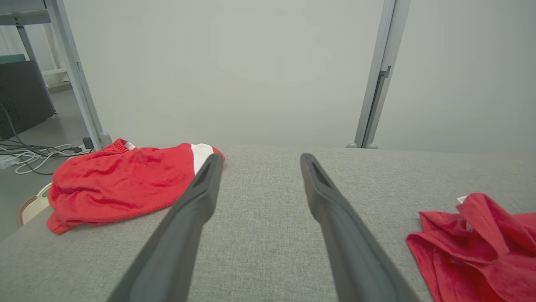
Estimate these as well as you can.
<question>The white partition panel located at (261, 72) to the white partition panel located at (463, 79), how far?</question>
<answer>626mm</answer>
